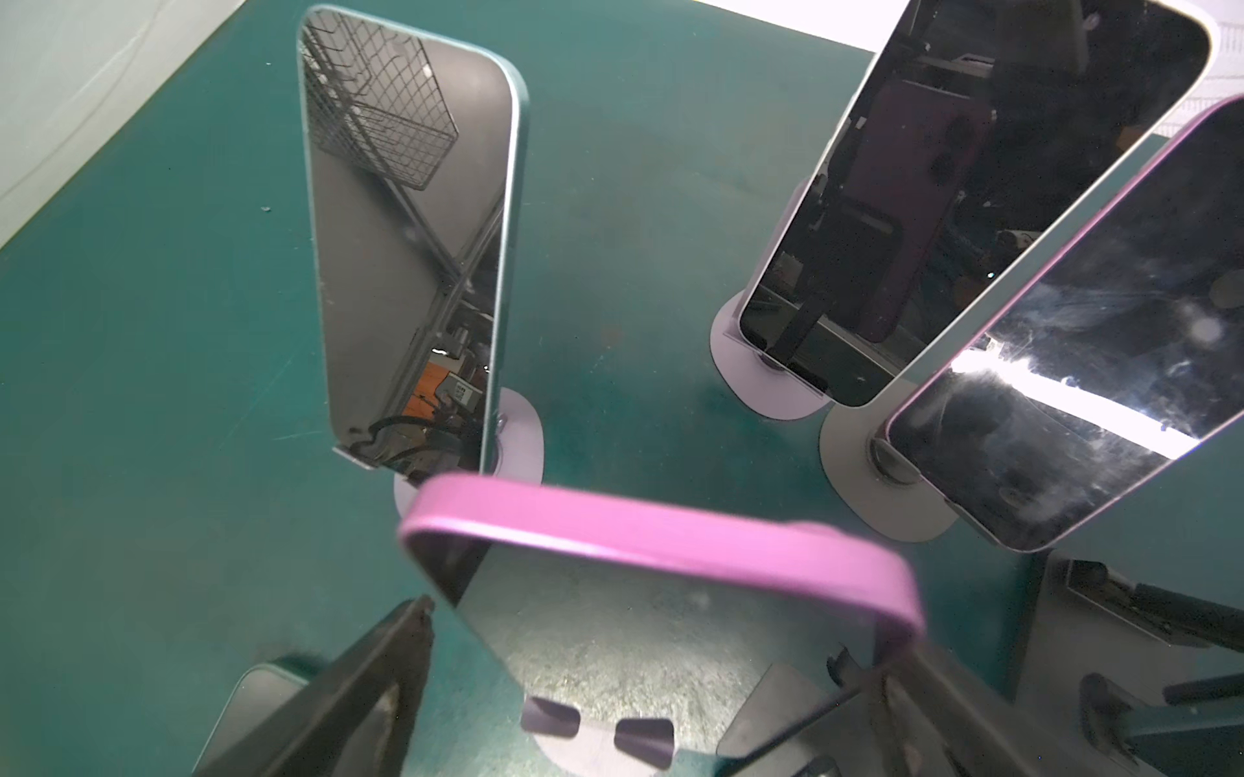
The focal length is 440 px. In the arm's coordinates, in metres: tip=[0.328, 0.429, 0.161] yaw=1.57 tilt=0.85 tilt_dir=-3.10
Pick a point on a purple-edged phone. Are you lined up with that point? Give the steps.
Purple-edged phone: at (659, 531)
Going straight down, the gripper lands at: (651, 587)
Gap right in the picture ≈ 0.005 m
Gap up in the picture ≈ 0.015 m
Picture right, in the arm's axes = (cos(yaw), sin(yaw)) = (cos(1.57), sin(1.57)) = (0.001, 1.000)
Picture up, in the arm's axes = (-sin(yaw), cos(yaw)) = (-1.000, 0.001)
Move = gap right × picture right + gap up × picture up = 0.005 × (0.001, 1.000) + 0.015 × (-1.000, 0.001) = (-0.015, 0.005) m
Target = tip + move = (0.328, 0.429) + (-0.015, 0.005) = (0.313, 0.434) m
Length of the move = √((-0.015)² + 0.005²) = 0.016 m
Lined up (within 0.02 m)? 0.016 < 0.02, so yes
